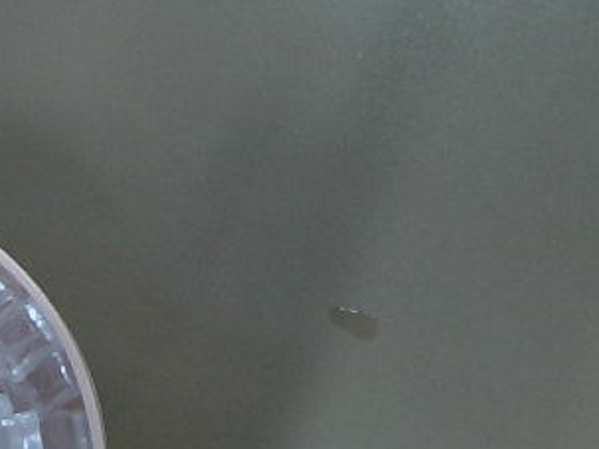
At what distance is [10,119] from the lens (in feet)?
1.318

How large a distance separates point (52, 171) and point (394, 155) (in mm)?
150

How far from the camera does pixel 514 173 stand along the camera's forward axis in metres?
0.397

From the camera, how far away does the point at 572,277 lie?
0.391 m

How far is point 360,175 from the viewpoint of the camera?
1.304 ft

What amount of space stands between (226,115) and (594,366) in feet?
0.614

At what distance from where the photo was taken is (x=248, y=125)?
1.314ft

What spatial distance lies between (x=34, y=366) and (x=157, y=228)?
8.9cm

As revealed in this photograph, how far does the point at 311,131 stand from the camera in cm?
40.0

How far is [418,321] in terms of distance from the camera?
1.279 feet

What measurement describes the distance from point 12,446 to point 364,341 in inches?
5.88

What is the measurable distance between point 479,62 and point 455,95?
1.8 cm

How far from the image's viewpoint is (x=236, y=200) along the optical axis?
0.397m

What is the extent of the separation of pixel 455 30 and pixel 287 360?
0.160m

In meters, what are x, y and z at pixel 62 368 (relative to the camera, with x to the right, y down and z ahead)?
(-0.087, 0.053, 0.331)

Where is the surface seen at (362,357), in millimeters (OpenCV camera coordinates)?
(26, 56, 388)

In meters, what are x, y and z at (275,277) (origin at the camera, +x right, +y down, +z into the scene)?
(-0.010, 0.023, 0.393)

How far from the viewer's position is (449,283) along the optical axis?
0.392m
